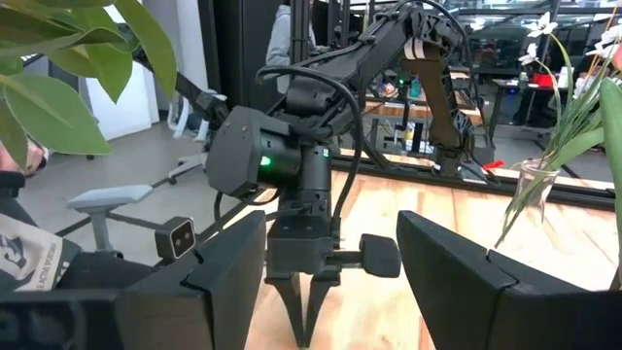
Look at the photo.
What lateral correction lines the TCP up with the broad leaf at (14,140)? Spell it out.
Left: ninety-seven millimetres.
How much do I need to move up or down, in my own frame, to center the gripper on the broad leaf at (14,140)? Spell it out.
Up: thirty-two millimetres.
